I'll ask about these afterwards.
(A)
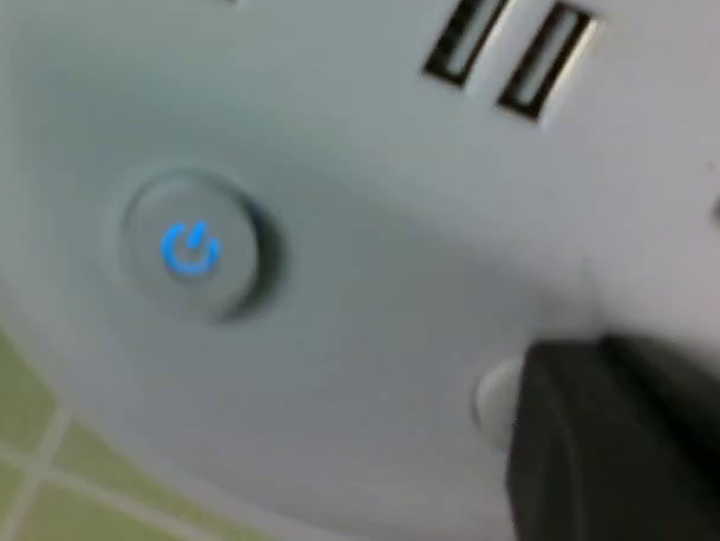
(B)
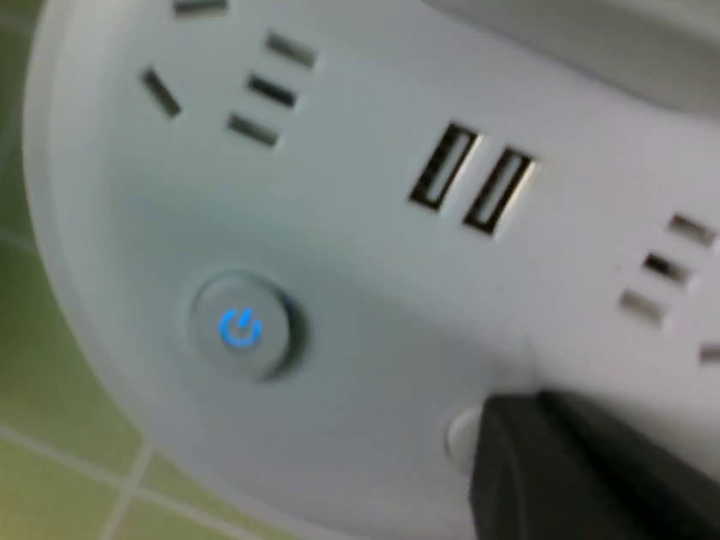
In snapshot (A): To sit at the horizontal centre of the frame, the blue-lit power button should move right.
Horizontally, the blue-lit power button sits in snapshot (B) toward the left.
